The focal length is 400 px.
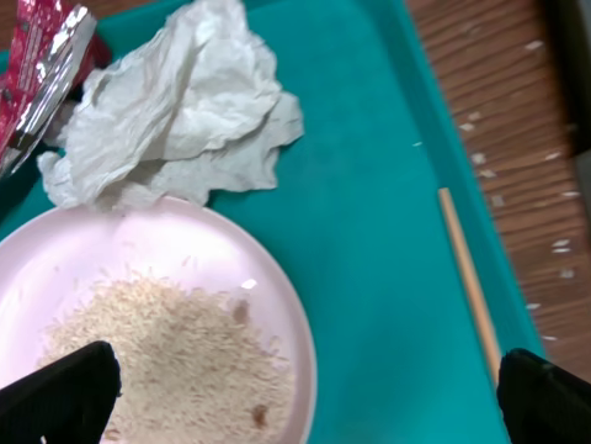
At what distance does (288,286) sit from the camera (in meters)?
0.206

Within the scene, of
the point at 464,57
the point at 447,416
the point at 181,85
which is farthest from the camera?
the point at 464,57

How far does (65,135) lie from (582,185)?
29.4 cm

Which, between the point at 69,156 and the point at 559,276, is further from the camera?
the point at 559,276

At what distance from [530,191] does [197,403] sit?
0.229 meters

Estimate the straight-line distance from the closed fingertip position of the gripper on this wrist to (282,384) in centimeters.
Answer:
13.6

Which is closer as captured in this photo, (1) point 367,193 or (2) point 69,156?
(2) point 69,156

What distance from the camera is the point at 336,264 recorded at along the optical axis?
0.757 feet

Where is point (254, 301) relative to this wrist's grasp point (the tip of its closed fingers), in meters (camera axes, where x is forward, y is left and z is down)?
(0.123, 0.025, 0.009)

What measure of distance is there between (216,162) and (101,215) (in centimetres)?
6.5

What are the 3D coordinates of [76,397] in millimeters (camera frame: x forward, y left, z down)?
(81, 44, 35)

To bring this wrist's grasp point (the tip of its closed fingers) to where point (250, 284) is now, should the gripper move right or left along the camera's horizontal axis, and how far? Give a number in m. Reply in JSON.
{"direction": "left", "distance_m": 0.027}

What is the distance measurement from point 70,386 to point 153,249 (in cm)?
14.5

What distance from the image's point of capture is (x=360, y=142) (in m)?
0.237

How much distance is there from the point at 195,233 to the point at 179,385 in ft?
0.267

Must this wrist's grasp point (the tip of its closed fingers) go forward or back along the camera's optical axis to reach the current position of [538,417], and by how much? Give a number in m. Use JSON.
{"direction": "back", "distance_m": 0.017}

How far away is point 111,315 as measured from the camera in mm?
218

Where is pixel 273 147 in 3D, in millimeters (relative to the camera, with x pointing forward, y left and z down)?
(226, 12, -42)

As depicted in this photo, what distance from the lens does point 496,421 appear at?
223mm

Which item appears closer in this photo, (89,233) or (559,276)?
(89,233)

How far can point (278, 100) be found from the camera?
0.216 m

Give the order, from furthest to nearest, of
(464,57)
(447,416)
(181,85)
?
(464,57)
(447,416)
(181,85)

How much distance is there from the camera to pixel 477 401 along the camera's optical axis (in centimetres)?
22.4

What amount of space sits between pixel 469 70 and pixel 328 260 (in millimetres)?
148

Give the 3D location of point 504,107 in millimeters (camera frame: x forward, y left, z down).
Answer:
(243, -130, -71)

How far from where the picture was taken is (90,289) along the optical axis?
8.62 inches

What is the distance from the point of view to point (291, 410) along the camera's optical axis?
0.218 meters
